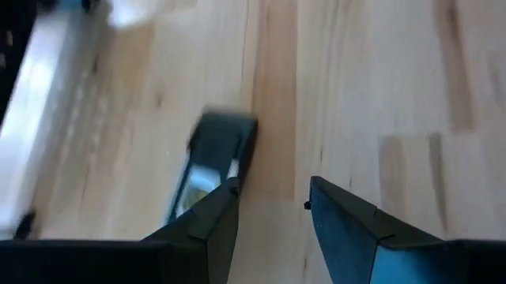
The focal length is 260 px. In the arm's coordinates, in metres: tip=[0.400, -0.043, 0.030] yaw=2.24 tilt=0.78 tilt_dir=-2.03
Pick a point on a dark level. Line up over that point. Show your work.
Dark level: at (211, 161)
Spot straight below the gripper: (299, 198)
Offset right in the picture: about -0.047 m
Offset up in the picture: about 0.023 m
Picture right, in the arm's axes = (cos(yaw), sin(yaw)) = (cos(2.24), sin(2.24)) = (-0.620, 0.784)
Picture up, in the arm's axes = (-sin(yaw), cos(yaw)) = (-0.784, -0.620)
Move = offset right * picture right + offset up * picture up = -0.047 * (-0.620, 0.784) + 0.023 * (-0.784, -0.620) = (0.011, -0.051) m
Goal = tip + move = (0.400, -0.043) + (0.011, -0.051) = (0.411, -0.094) m
Length of the move = sqrt(0.011^2 + (-0.051)^2) = 0.052 m
Lined up to begin with (within 0.02 m)? 0.052 >= 0.02, so no
